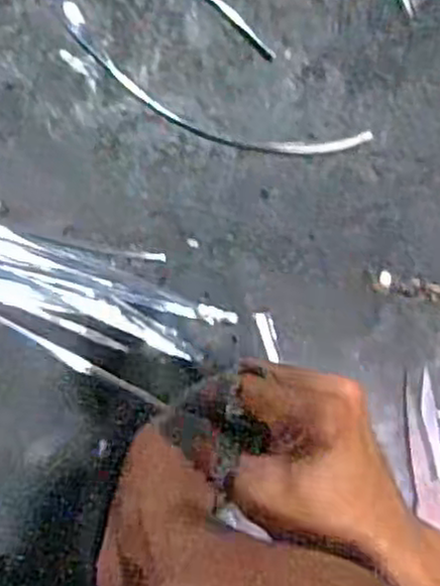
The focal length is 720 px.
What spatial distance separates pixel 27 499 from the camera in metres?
0.575

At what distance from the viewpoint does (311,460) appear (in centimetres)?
35.8

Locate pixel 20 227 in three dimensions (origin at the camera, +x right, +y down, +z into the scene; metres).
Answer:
(-0.161, -0.054, 0.569)

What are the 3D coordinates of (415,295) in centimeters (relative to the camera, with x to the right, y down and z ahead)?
(16.4, -0.1, 62.7)

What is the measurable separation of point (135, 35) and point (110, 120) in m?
0.071

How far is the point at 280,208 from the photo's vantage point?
611 millimetres

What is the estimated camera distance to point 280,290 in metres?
0.619

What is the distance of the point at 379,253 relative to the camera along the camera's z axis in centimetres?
62.3

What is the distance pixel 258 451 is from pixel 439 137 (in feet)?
1.191

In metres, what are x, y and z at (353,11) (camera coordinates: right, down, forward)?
(0.111, -0.236, 0.586)

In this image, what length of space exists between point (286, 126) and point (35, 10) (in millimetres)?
226

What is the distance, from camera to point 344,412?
14.18 inches

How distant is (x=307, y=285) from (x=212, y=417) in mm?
259

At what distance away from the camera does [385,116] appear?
1.991 ft

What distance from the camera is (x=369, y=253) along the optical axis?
0.623 metres

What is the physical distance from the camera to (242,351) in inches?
24.17
